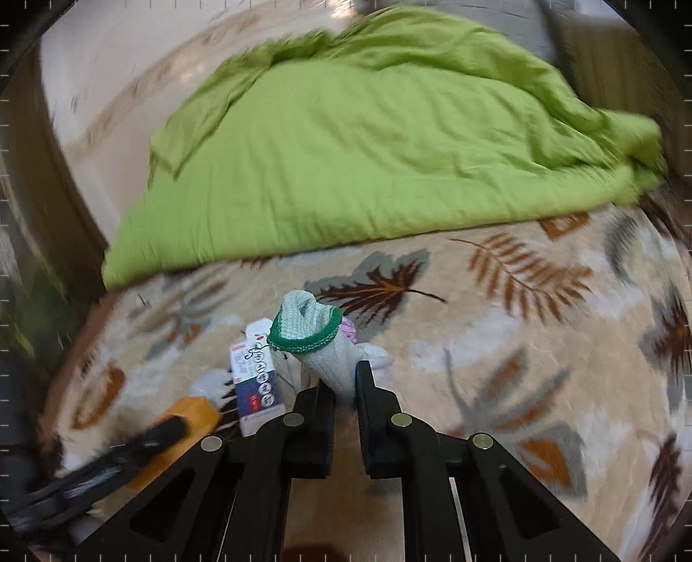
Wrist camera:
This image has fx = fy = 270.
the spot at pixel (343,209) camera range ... 32.5 centimeters.
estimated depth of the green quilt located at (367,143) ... 34.5 centimeters.
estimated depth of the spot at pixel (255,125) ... 34.9 centimeters.
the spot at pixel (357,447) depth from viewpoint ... 16.3 centimeters.
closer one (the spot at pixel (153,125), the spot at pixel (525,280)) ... The spot at pixel (525,280).
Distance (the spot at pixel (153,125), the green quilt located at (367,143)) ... 74.2 centimeters.
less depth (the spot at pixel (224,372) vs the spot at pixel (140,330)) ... The spot at pixel (224,372).
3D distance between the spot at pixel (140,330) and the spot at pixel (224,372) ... 22.1 centimeters.
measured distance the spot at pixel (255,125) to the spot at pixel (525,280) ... 43.8 centimeters.
